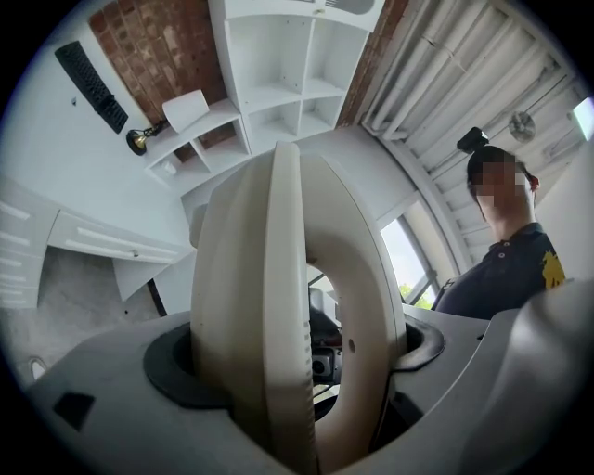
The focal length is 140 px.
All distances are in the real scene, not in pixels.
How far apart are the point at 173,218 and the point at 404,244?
2.16m

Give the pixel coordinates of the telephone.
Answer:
(289,306)

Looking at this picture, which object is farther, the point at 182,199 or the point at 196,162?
the point at 182,199

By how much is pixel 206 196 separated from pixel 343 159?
52.52 inches

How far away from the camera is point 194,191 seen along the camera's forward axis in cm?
105.8

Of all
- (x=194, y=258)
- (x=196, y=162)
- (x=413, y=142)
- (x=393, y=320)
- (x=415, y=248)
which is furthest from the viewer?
(x=415, y=248)

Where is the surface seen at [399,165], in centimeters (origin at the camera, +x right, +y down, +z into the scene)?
(115.5, -85.7, 135.7)

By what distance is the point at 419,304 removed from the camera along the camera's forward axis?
1344 mm

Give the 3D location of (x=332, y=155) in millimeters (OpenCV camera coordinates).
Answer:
(310, -823, 1264)

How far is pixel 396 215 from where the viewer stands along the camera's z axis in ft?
3.96

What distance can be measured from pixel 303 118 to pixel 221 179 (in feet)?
2.78

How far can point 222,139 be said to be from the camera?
0.78m

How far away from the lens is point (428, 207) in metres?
1.27

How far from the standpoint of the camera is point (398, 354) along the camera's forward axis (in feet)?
0.18

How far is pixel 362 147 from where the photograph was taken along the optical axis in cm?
134.1

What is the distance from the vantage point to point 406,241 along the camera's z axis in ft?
5.06

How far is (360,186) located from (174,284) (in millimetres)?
1835

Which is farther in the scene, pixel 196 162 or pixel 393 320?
pixel 196 162
